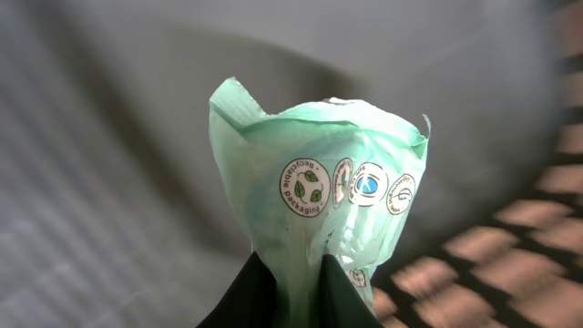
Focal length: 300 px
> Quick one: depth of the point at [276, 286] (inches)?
3.1 in
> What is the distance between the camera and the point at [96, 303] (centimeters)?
18.4 cm
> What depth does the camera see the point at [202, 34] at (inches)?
6.2 in
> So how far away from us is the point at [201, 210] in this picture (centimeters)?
18.0 cm
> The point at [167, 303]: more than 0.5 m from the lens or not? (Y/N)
N
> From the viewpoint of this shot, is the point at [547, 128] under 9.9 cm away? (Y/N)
N
